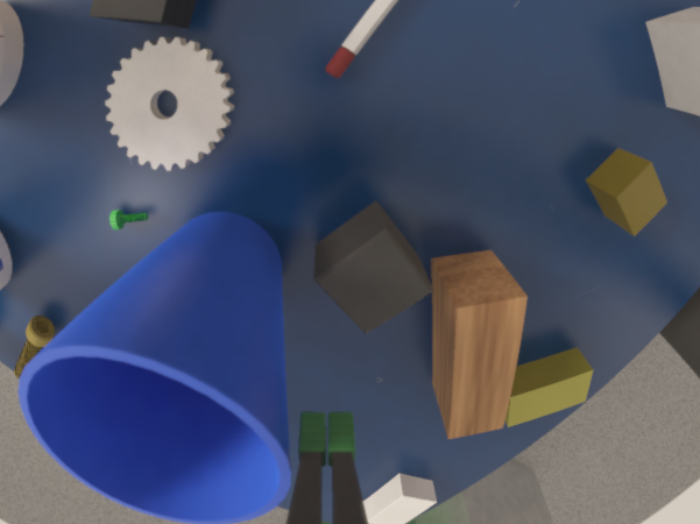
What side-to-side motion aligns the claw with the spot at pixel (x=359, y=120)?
The arm's lateral step to align the jaws with the spot at pixel (x=359, y=120) is 1.4 cm right.
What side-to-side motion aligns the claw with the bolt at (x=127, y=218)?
The arm's lateral step to align the jaws with the bolt at (x=127, y=218) is 9.5 cm left.
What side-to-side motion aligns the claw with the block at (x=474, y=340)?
The arm's lateral step to align the jaws with the block at (x=474, y=340) is 6.3 cm right.
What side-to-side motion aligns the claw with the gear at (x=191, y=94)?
The arm's lateral step to align the jaws with the gear at (x=191, y=94) is 5.5 cm left.
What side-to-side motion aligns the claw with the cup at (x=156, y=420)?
The arm's lateral step to align the jaws with the cup at (x=156, y=420) is 6.7 cm left.
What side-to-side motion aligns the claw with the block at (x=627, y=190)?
The arm's lateral step to align the jaws with the block at (x=627, y=190) is 13.8 cm right.
